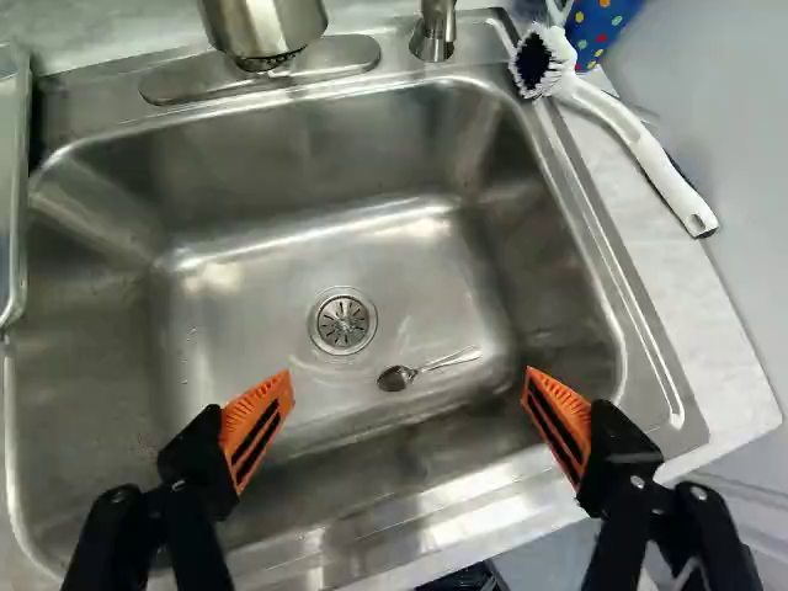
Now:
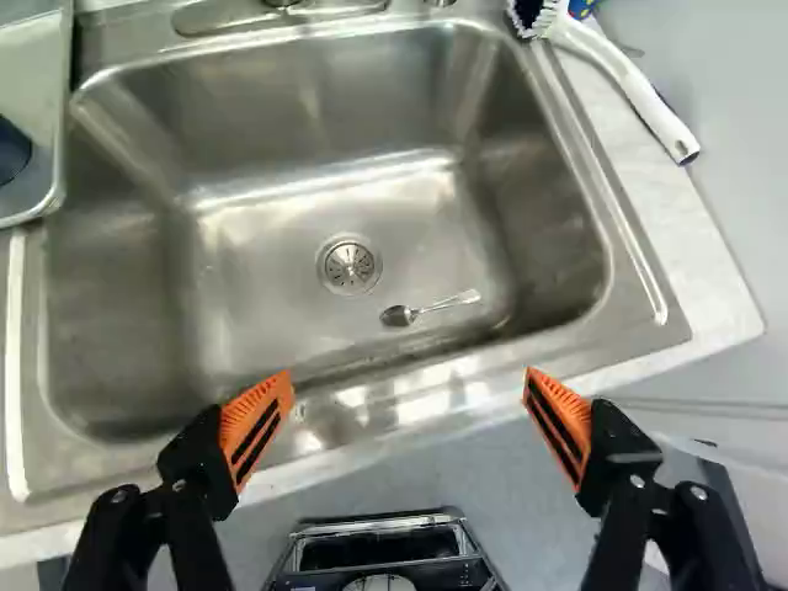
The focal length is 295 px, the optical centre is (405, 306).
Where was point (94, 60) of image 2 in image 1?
[58, 132]
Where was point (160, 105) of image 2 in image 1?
[135, 173]
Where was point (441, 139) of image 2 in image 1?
[439, 189]
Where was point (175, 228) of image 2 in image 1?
[157, 291]
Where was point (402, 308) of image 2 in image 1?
[399, 370]
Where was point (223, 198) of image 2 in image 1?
[210, 255]
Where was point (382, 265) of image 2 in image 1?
[377, 319]
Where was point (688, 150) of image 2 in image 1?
[706, 226]
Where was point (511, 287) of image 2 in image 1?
[512, 350]
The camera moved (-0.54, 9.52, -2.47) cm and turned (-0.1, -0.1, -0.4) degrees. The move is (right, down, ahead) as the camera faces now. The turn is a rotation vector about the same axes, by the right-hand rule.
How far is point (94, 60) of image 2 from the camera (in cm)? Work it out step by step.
Same point in image 1: (58, 132)
Lens distortion: too large to triangulate
Estimated depth ≈ 31.6 cm
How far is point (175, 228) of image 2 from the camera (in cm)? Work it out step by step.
Same point in image 1: (157, 291)
Lens distortion: small
Corrected for the turn = (157, 291) rotated by (0.1, 0.1, 0.4) degrees = (158, 289)
Disparity in y = 289 − 228 = 61 px
Pixels from centre = 289 − 306 = -17 px
Depth = (focal length × move down − pixels from centre × move ahead) / disparity = (295 × 9.52 − (-17) × (-2.47)) / 61 = (2808.4 − 41.99) / 61 = 2766.41 / 61 = 45.4 cm
